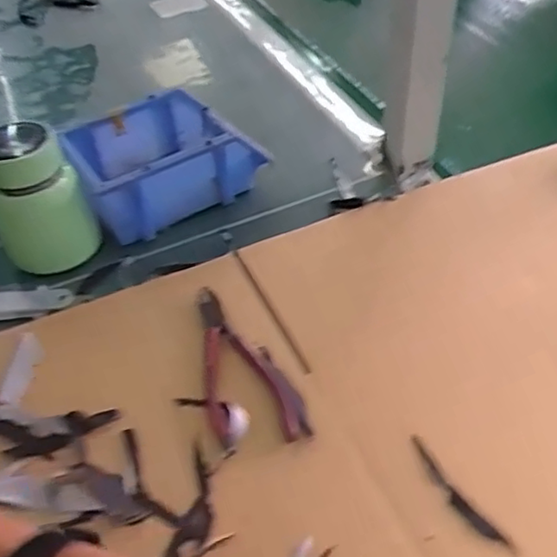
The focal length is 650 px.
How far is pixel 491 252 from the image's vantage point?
0.575m

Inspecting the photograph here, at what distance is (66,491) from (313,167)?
0.412 metres

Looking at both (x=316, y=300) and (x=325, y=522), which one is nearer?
(x=325, y=522)

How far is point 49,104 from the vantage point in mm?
828

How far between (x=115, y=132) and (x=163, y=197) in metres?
0.105

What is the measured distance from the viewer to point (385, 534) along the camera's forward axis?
1.307 ft

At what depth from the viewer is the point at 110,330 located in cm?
52.8

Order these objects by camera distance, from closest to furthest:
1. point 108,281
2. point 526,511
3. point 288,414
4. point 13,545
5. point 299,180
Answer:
1. point 13,545
2. point 526,511
3. point 288,414
4. point 108,281
5. point 299,180

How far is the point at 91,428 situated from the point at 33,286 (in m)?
0.177

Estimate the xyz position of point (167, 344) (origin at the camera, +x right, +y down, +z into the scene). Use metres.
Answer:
(-0.087, 0.052, 0.511)

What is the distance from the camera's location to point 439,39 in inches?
22.06

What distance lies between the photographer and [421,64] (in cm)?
56.2

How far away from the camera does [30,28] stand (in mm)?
978

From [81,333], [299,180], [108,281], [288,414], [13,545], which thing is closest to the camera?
[13,545]

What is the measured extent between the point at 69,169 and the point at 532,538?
46.9cm

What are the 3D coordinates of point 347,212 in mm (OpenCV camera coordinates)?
(66, -63, 615)

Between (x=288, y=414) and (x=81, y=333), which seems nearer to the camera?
(x=288, y=414)

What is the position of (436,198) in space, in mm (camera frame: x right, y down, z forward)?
(154, -78, 625)

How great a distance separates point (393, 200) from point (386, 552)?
0.335m

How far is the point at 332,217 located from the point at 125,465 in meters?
0.296

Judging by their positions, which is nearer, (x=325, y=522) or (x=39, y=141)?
(x=325, y=522)

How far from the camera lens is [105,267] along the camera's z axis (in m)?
0.604

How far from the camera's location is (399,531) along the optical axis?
0.399 metres
